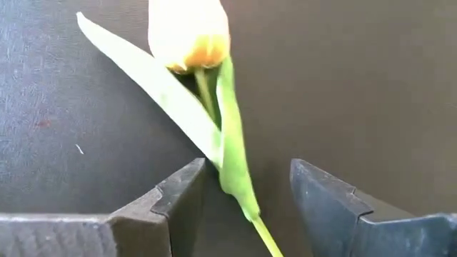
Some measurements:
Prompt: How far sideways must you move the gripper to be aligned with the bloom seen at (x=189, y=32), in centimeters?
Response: About 3 centimeters to the left.

